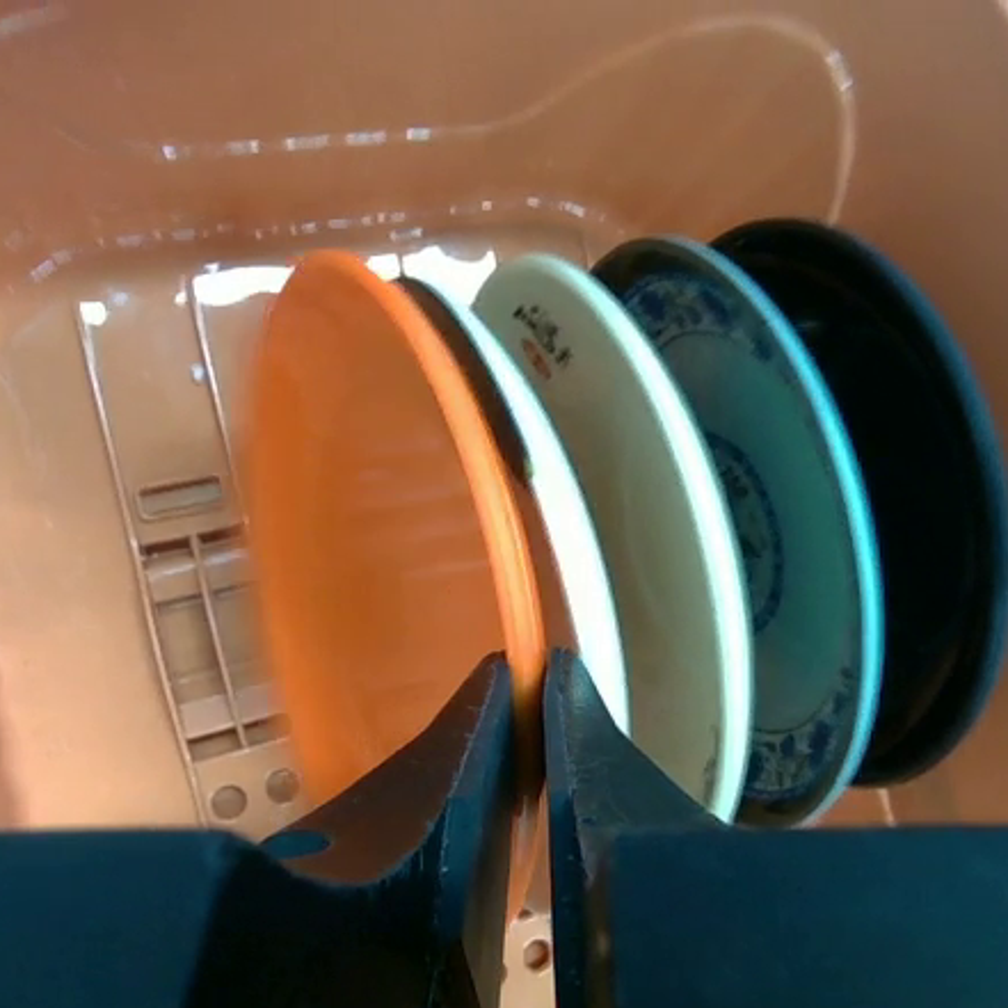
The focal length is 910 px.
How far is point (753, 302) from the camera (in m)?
0.183
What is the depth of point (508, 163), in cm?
26.6
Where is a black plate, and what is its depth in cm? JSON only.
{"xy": [892, 364], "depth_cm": 19.1}
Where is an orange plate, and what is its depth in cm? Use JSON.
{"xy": [389, 549], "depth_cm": 21.6}
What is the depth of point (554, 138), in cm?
25.8
